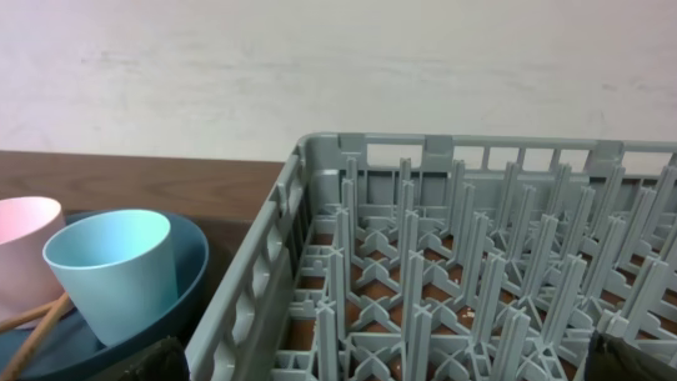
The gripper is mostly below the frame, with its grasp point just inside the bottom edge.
Projected onto the approach axis, the distance from the fingertips to the pink cup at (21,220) comes to 20.8 centimetres.
The wooden chopstick at (29,344) is positioned to the gripper's left.
The lateral move that lines the hand up with the pink cup is 27.5 centimetres left.
